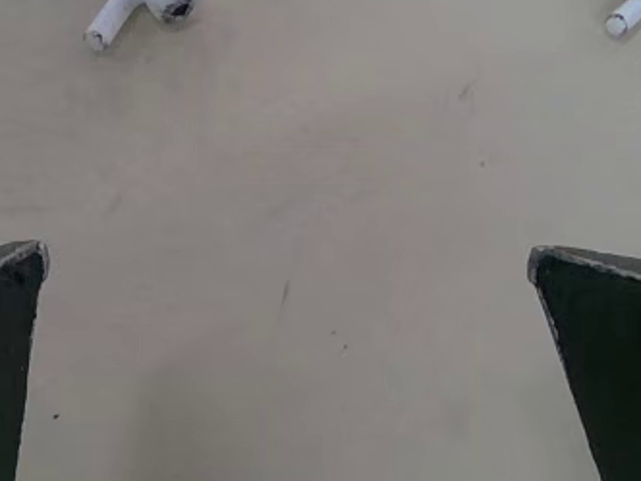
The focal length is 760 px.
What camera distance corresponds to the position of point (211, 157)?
171 millimetres

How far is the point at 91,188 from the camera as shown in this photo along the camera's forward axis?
0.164 m

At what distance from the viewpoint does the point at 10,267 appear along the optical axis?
8.8cm

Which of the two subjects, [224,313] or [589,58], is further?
[589,58]

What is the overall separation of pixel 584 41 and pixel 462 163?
0.158 feet

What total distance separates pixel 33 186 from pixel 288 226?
2.24 inches

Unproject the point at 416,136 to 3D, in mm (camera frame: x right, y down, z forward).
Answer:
(22, -24, 178)

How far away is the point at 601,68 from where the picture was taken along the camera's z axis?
188 millimetres

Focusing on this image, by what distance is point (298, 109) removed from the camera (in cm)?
17.8

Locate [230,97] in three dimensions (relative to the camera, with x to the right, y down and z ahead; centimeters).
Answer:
(-2.2, -3.4, 17.7)

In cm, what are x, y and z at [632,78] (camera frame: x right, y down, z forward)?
(7.5, -4.0, 18.8)

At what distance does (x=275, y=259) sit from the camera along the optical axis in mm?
163

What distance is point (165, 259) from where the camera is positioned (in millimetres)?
159

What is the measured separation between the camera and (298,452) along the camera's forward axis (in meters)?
0.142

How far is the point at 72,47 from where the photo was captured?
0.583 ft

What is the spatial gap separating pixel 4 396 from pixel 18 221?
0.265ft

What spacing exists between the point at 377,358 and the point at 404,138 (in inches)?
2.09

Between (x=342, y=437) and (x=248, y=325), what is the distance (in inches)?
1.13
